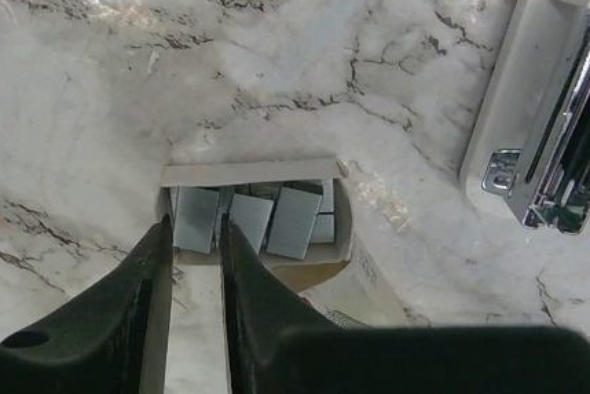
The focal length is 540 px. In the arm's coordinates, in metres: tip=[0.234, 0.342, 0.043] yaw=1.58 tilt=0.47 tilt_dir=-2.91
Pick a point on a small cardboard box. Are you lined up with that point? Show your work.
Small cardboard box: at (326, 256)
Where the gripper would land: (202, 209)
Offset right in the picture ≈ 0.038 m
Offset up in the picture ≈ -0.016 m
Picture right, in the arm's axes = (cos(yaw), sin(yaw)) = (cos(1.58), sin(1.58)) = (-0.009, 1.000)
Picture up, in the arm's axes = (-sin(yaw), cos(yaw)) = (-1.000, -0.009)
Move = offset right · picture right + offset up · picture up = 0.038 · (-0.009, 1.000) + (-0.016) · (-1.000, -0.009) = (0.016, 0.038) m
Goal = tip + move = (0.234, 0.342) + (0.016, 0.038) = (0.250, 0.380) m
Length of the move = √(0.016² + 0.038²) = 0.041 m
Lined up (within 0.02 m)? 0.041 ≥ 0.02, so no
